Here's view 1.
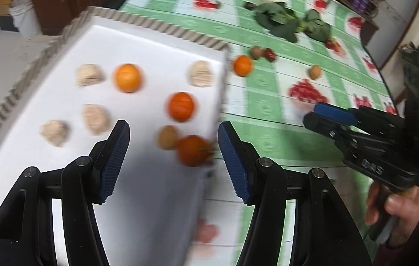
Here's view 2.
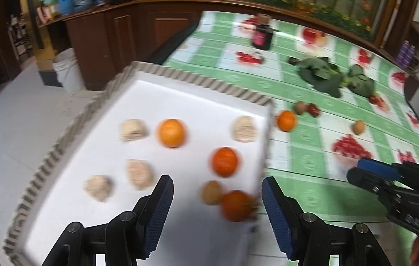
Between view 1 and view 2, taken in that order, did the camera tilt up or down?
up
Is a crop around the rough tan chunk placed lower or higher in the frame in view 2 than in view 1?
lower
